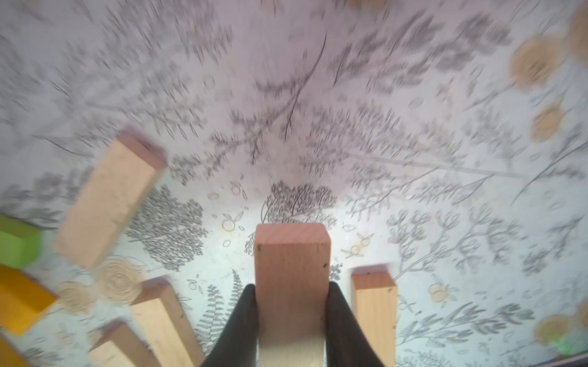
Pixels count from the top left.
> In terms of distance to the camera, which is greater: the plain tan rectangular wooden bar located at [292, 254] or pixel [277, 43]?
Farther: pixel [277, 43]
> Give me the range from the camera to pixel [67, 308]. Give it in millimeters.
Maybe 169 mm.
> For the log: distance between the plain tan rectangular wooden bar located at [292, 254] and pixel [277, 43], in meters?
roughly 0.116 m
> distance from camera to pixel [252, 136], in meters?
Approximately 0.139 m.
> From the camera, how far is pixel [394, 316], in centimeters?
15.6 cm, roughly.
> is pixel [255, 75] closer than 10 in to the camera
yes
